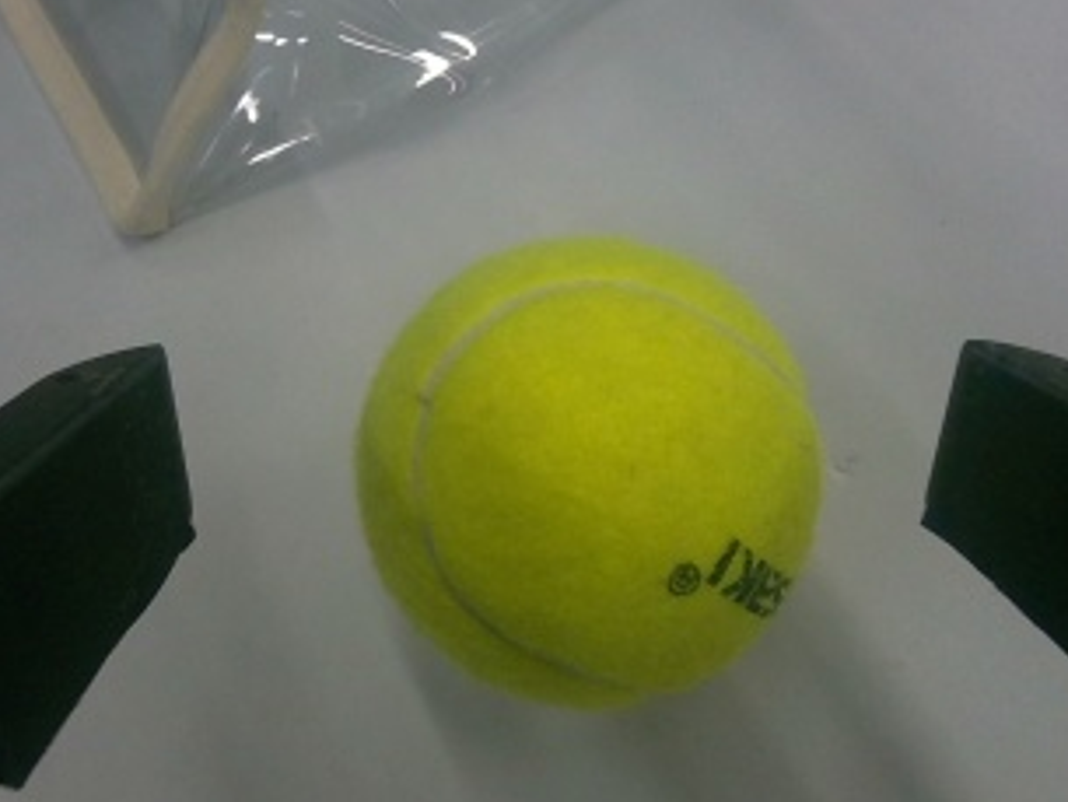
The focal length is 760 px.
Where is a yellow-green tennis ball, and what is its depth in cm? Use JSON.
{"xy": [590, 457], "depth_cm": 8.3}
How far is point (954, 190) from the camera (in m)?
0.16
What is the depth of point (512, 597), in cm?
8.5
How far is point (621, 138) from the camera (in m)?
0.17
